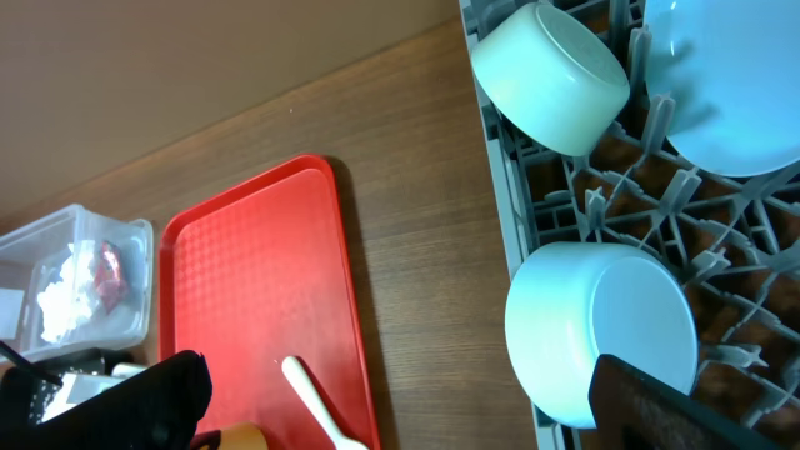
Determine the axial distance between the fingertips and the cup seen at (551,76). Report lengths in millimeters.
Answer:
Approx. 199mm.
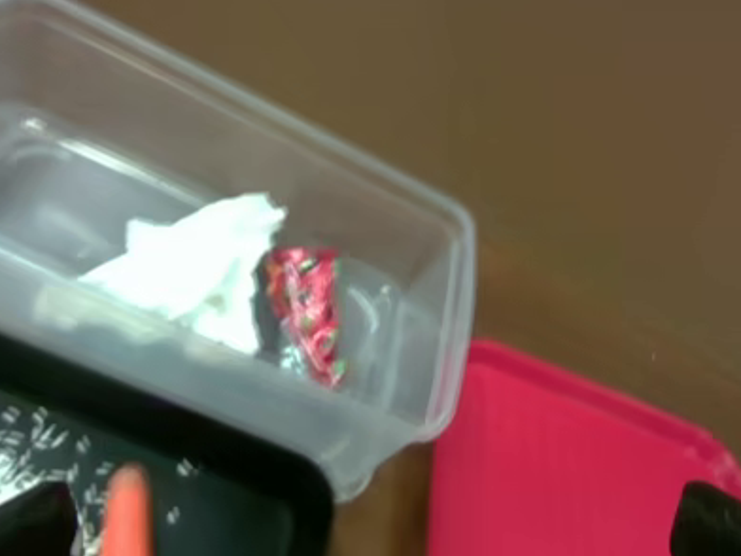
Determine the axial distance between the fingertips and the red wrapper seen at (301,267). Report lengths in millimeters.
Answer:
Approx. 323mm.
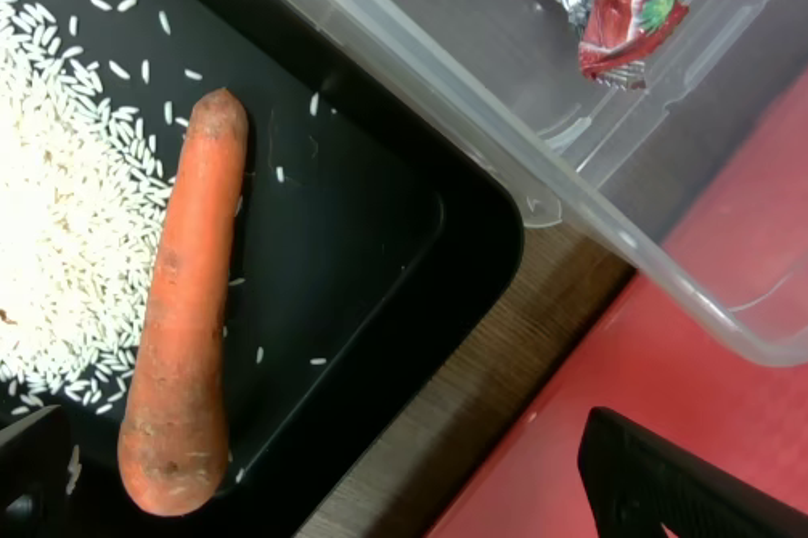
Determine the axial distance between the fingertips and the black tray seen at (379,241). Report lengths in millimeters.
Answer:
Approx. 108mm.
